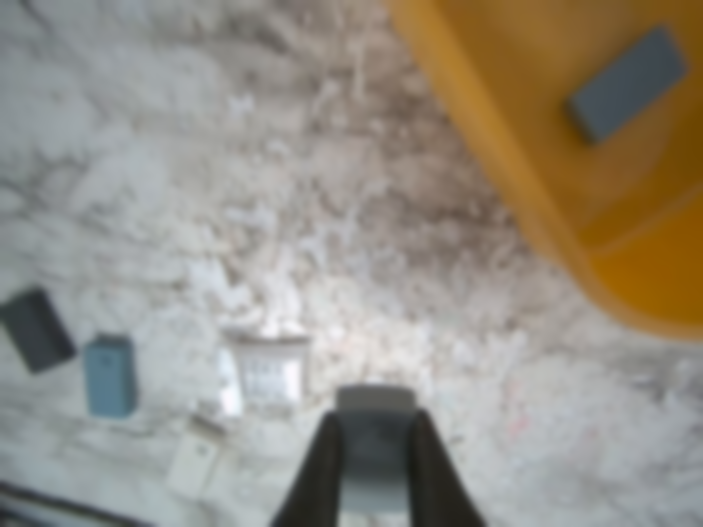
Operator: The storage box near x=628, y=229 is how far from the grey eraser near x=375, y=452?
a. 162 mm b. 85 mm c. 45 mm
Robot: a.
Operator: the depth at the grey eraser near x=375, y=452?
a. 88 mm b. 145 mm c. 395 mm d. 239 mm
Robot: a.
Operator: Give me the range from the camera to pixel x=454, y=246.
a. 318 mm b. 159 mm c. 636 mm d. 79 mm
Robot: b.
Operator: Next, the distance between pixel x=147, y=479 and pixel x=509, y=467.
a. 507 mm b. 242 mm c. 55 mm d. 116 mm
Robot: b.
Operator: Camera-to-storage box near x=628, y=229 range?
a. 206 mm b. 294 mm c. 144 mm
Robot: c.
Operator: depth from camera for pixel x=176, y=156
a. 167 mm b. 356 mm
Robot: a.
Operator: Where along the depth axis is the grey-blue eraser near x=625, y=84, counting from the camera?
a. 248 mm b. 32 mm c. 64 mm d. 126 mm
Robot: d.
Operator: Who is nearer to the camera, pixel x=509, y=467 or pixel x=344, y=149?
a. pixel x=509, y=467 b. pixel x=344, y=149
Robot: b.
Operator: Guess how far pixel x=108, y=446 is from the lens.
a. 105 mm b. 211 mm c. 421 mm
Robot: b.
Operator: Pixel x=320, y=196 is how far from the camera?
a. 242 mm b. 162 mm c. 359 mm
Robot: b.
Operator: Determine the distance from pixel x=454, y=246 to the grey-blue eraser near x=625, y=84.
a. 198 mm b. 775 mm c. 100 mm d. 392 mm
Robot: c.
